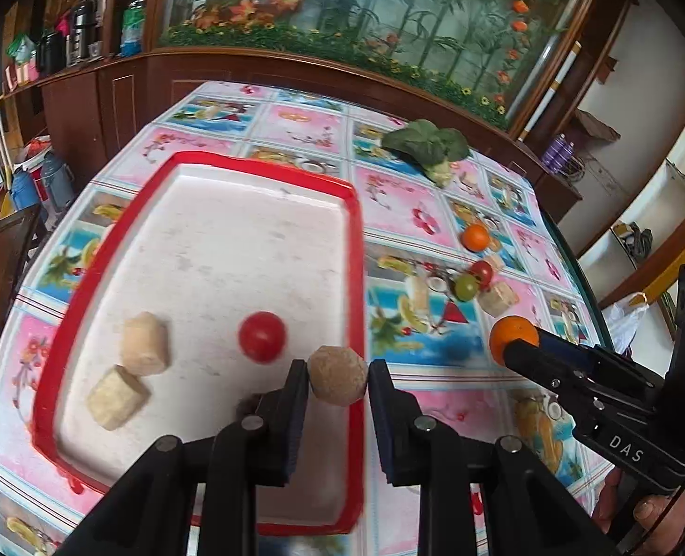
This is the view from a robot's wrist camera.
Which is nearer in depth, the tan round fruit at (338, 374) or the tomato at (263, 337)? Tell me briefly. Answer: Closer: the tan round fruit
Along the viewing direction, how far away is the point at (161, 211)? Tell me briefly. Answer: 22.7 cm.
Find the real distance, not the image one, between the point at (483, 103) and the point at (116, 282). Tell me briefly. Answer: ~151.1 cm
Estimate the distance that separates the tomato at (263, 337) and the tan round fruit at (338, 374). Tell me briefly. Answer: My estimate is 7.2 cm.
